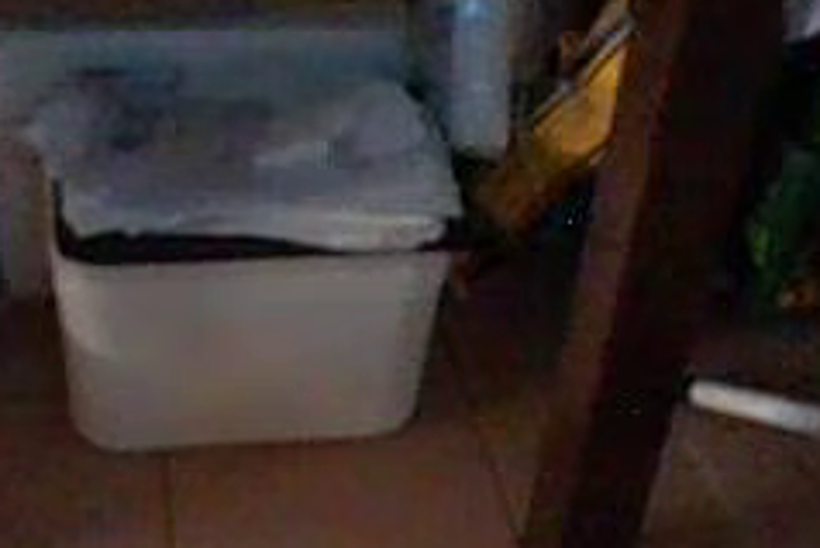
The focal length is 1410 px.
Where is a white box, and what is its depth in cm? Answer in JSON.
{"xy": [198, 325], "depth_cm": 109.0}
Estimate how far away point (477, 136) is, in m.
1.178
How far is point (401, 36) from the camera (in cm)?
120.8
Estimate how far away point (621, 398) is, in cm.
93.0
